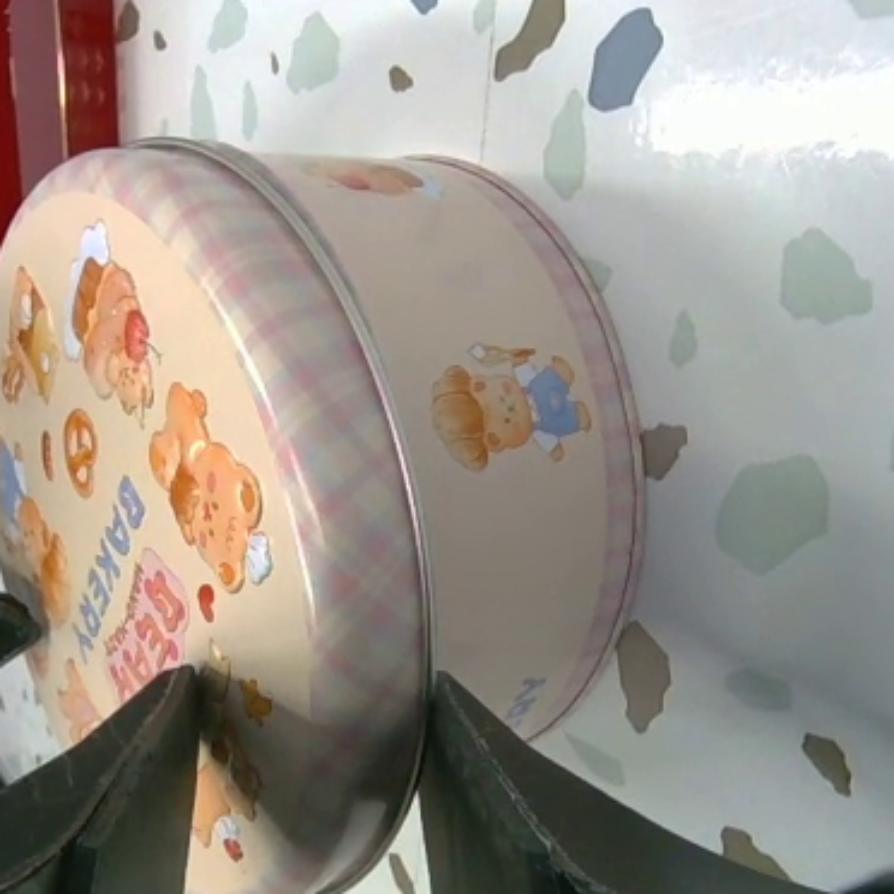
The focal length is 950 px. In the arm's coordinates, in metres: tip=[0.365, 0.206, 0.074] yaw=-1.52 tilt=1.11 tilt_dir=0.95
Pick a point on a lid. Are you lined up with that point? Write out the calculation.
Lid: pixel (195, 491)
Where the gripper would land if it went straight down: (305, 693)
Offset right in the picture ≈ -0.002 m
Offset up in the picture ≈ 0.034 m
Picture right, in the arm's axes = (cos(yaw), sin(yaw)) = (cos(-1.52), sin(-1.52)) = (0.051, -0.999)
Picture up, in the arm's axes = (-sin(yaw), cos(yaw)) = (0.999, 0.051)
Move = offset right * picture right + offset up * picture up = -0.002 * (0.051, -0.999) + 0.034 * (0.999, 0.051) = (0.034, 0.004) m
New position = tip + move = (0.365, 0.206) + (0.034, 0.004) = (0.399, 0.210) m
Distance to move = sqrt(0.034^2 + 0.004^2) = 0.034 m
Lined up (within 0.02 m)? 0.034 >= 0.02, so no
